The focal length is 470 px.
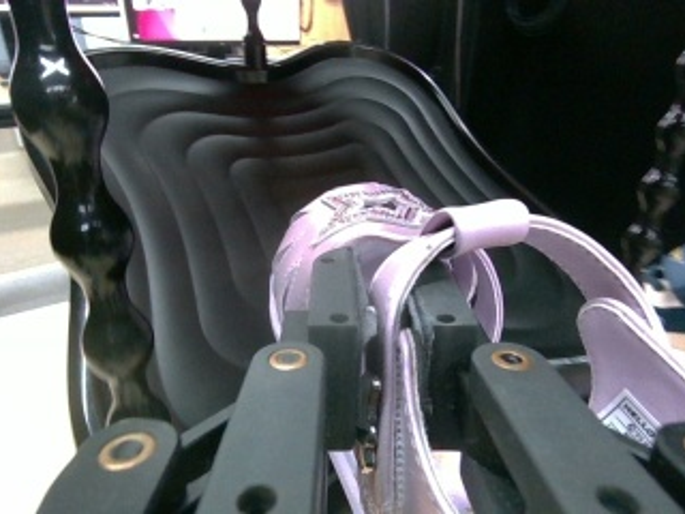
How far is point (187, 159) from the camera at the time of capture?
25.7 centimetres

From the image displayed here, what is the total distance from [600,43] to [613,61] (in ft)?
0.21

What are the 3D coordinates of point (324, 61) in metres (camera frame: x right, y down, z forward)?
(-0.014, -0.151, 0.358)

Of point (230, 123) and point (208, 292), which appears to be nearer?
point (208, 292)

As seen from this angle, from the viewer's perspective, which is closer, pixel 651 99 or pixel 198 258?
pixel 198 258

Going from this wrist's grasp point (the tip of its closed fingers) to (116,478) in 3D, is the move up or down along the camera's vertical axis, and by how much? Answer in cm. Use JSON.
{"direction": "down", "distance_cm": 1.7}

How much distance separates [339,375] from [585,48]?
148.3cm

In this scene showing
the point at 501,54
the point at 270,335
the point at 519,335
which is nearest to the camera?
the point at 270,335

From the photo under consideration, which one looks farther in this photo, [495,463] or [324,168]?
[324,168]

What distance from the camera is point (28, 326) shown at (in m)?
0.39

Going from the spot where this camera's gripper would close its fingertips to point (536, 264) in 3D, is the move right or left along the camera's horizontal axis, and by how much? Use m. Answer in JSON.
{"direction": "right", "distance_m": 0.106}

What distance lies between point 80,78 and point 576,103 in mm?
1482

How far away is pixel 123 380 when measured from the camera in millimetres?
115

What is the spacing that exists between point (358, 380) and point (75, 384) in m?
0.13

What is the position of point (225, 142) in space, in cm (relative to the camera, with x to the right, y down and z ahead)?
(-6.9, -6.8, 27.2)

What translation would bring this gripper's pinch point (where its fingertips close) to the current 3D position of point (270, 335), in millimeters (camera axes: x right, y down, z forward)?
(-38, 27, 88)

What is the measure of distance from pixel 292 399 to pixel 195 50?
183.6 cm

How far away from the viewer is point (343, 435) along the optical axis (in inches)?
3.11

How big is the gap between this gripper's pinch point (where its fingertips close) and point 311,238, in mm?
38

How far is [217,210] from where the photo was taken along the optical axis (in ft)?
0.78

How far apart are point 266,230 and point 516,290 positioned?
0.460 ft

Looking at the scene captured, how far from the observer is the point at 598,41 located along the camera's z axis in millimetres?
1231

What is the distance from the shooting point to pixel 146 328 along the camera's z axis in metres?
0.12

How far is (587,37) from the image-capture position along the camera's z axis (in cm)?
125.4

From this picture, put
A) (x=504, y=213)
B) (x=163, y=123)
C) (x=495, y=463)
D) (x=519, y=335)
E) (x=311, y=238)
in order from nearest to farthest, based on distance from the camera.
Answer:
(x=495, y=463) < (x=504, y=213) < (x=311, y=238) < (x=519, y=335) < (x=163, y=123)

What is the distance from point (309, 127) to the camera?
304 mm

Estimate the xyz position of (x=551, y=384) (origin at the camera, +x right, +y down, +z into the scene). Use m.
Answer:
(0.029, 0.018, 0.066)
